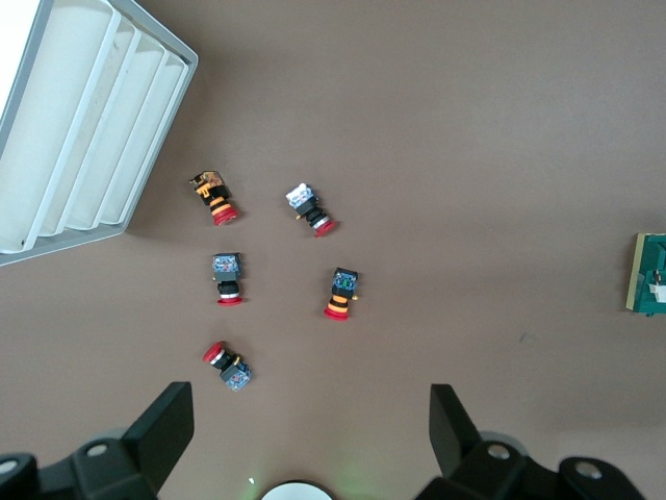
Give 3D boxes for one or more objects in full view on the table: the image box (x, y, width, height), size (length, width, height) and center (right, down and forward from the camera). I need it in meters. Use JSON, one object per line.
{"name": "small toy robot", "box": [189, 171, 49, 55], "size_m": [0.079, 0.039, 0.031], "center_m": [-0.172, -0.078, 0.594]}
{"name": "small toy robot", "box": [212, 253, 30, 53], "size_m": [0.081, 0.039, 0.026], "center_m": [-0.158, 0.044, 0.619]}
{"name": "small toy robot", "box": [203, 342, 49, 50], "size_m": [0.081, 0.043, 0.021], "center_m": [-0.167, 0.186, 0.648]}

